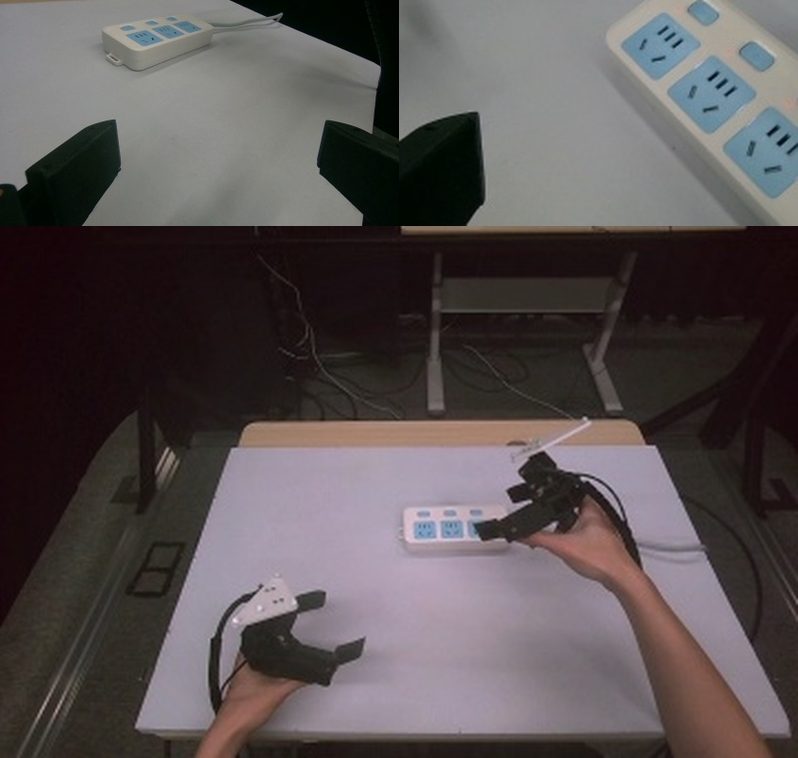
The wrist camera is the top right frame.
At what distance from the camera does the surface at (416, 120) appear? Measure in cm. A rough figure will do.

29 centimeters from the camera.

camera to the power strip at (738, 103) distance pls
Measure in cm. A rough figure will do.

Depth: 20 centimeters.

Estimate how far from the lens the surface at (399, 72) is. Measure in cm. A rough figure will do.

31 centimeters from the camera.

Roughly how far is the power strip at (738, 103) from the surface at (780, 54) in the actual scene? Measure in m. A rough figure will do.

Roughly 0.04 meters.

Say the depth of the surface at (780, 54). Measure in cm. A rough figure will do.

20 centimeters or so.

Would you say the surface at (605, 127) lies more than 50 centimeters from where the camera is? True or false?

False

